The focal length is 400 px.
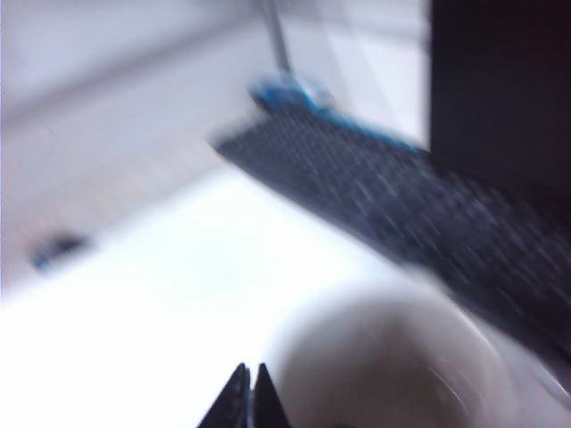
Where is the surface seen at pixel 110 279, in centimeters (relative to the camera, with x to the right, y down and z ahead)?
(-17.5, 6.5, 39.5)

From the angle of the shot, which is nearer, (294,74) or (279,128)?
(279,128)

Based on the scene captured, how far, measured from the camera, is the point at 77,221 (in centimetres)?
58.0

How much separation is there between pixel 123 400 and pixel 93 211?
36.7 centimetres

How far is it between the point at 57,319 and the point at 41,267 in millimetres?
147

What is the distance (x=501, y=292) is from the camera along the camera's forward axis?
262mm

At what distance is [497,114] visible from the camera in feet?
0.753

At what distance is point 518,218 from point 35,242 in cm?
57.9

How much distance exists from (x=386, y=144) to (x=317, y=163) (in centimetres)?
7.5

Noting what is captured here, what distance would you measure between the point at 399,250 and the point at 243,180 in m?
0.227

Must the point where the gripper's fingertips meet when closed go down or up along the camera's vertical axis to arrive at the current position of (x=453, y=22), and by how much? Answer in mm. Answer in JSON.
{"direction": "up", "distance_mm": 141}

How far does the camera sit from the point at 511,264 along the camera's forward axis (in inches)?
10.87

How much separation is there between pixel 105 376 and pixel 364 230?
0.762 feet

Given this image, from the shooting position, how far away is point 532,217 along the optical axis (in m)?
0.304

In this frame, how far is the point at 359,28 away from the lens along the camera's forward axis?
546mm

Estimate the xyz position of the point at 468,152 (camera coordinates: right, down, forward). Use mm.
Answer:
(115, -39, 263)

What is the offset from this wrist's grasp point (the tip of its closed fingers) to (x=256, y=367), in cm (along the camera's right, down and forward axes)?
(-1.5, 7.3, 19.4)

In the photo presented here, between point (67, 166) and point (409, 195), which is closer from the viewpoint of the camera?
point (409, 195)

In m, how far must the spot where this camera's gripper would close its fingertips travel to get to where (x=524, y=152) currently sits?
0.204

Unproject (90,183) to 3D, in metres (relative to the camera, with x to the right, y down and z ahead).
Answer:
(-0.315, -0.046, 0.642)

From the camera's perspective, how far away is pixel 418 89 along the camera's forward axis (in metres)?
0.506

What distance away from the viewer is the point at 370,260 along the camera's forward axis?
0.342 m

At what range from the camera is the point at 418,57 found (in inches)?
18.98

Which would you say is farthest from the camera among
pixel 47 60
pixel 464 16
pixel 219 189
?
pixel 47 60

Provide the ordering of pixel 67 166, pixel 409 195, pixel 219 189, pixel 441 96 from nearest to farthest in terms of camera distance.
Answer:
pixel 441 96, pixel 409 195, pixel 219 189, pixel 67 166

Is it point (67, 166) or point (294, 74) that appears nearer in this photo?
point (67, 166)

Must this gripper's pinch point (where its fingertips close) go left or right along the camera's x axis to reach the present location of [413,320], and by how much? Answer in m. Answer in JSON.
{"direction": "right", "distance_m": 0.094}
